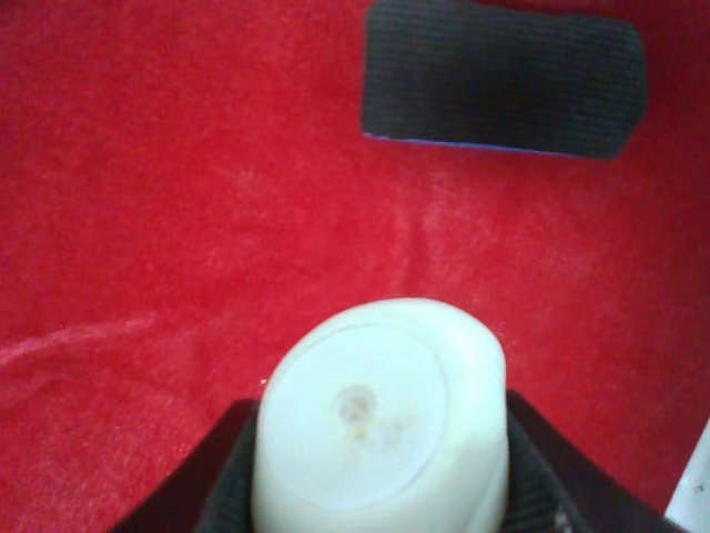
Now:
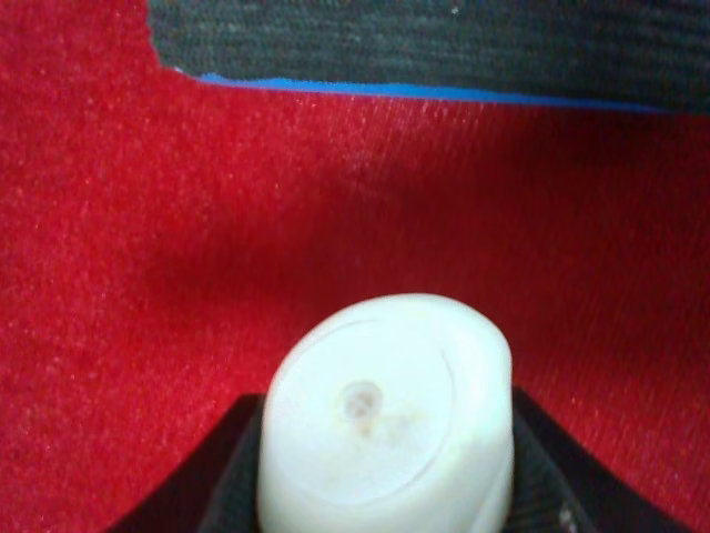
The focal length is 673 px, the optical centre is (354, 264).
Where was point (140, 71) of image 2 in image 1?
[338, 127]
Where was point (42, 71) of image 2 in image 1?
[292, 125]
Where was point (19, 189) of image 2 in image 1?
[276, 181]
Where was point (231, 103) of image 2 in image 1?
[380, 143]
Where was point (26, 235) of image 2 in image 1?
[277, 204]
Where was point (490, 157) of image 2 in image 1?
[506, 175]
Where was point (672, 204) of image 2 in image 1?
[595, 202]
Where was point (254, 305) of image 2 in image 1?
[384, 244]
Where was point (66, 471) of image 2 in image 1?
[286, 323]
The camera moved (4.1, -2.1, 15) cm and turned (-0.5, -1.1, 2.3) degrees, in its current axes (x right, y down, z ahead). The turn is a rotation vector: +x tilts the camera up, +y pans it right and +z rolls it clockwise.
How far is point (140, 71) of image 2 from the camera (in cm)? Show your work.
Match in image 1: (338, 127)
Lens distortion: small
Corrected for the turn = (338, 127) rotated by (0.5, 1.1, -2.3) degrees = (345, 121)
Shift in x = 345 − 140 = 205 px
Pixels from centre = 345 − 354 = -9 px
Depth = (focal length × move right − pixels from centre × move ahead) / shift = (673 × 4.1 − (-9) × 15) / 205 = (2759.3 − (-135)) / 205 = 2894.3 / 205 = 14.1 cm
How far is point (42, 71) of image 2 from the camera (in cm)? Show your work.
Match in image 1: (292, 125)
Lens distortion: small
Corrected for the turn = (292, 125) rotated by (0.5, 1.1, -2.3) degrees = (299, 121)
Shift in x = 299 − 42 = 257 px
Pixels from centre = 299 − 354 = -55 px
Depth = (focal length × move right − pixels from centre × move ahead) / shift = (673 × 4.1 − (-55) × 15) / 257 = (2759.3 − (-825)) / 257 = 3584.3 / 257 = 13.9 cm
